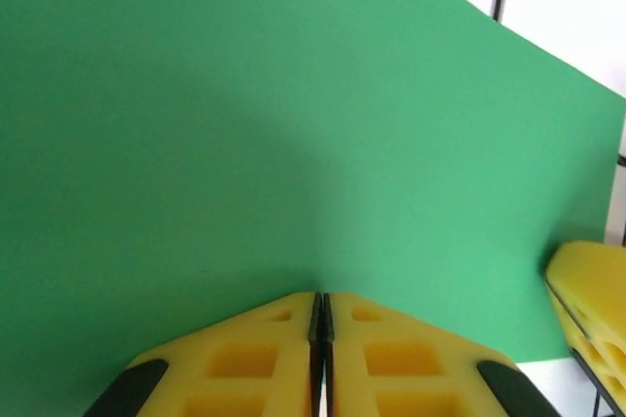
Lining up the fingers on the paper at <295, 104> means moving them 0.2 inches to the left and 1.6 inches up.
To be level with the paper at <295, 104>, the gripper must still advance 0.6 inches.
